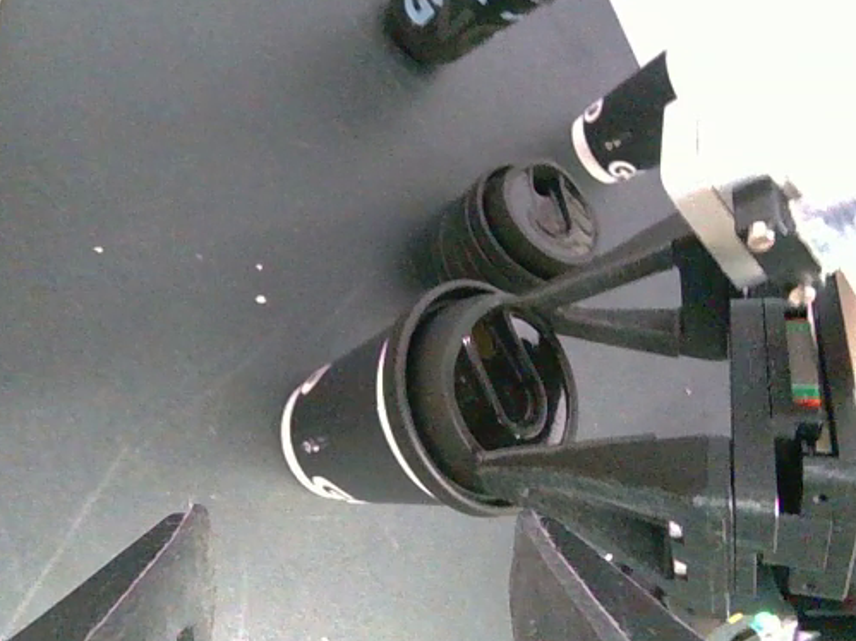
**Question:** Tapping the takeout coffee cup at pixel (342, 437) on its left side as the camera sees it: will that move the takeout coffee cup at pixel (342, 437) away from the black lid at pixel (498, 393)?
**Answer:** No.

**Question:** In a horizontally mirrored copy of this shot, the black lid at pixel (498, 393) sits on which side of the takeout coffee cup at pixel (342, 437), right or left?
**Answer:** Left.

